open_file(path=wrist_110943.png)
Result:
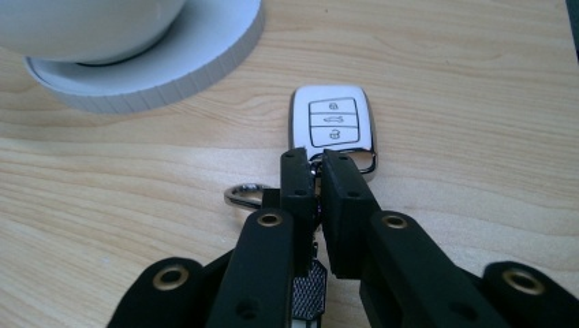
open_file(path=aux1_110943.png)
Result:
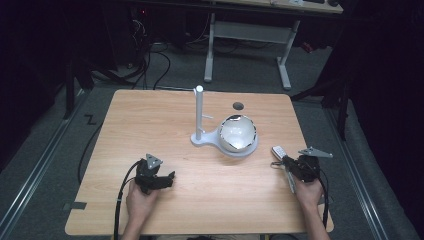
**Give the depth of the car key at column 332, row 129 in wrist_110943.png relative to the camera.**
14.7 centimetres.

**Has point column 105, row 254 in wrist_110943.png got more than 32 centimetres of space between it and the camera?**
No.

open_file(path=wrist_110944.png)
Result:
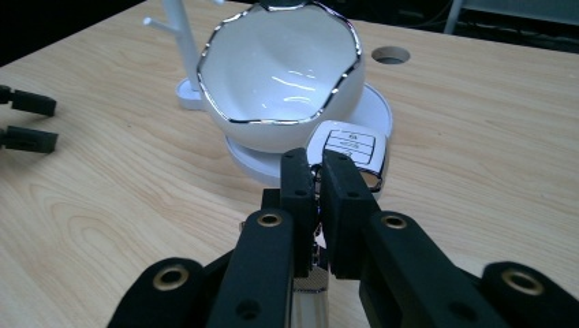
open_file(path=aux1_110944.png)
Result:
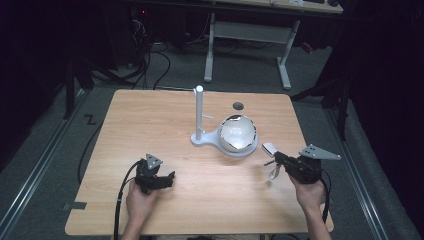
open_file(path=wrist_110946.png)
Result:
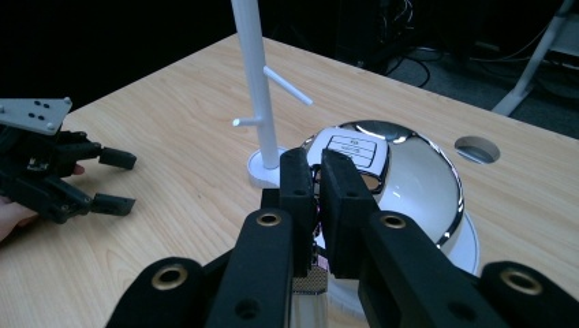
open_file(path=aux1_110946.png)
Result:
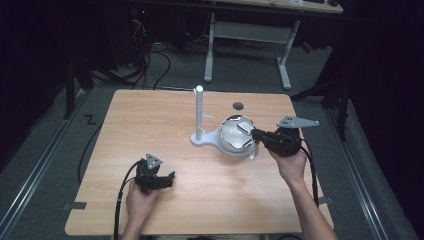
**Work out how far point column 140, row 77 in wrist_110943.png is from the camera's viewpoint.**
17.5 centimetres.

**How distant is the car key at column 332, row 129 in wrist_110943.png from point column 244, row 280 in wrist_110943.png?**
10.5 centimetres.

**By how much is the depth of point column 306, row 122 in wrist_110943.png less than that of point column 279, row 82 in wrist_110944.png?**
14.5 centimetres.

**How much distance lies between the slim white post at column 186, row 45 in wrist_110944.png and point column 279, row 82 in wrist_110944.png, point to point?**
11.0 centimetres.

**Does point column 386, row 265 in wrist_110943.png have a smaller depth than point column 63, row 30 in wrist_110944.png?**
Yes.

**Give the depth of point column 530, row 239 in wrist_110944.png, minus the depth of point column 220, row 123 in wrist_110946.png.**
-23.8 centimetres.

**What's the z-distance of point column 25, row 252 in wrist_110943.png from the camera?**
13.9 centimetres.

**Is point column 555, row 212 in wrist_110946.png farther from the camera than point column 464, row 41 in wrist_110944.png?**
No.

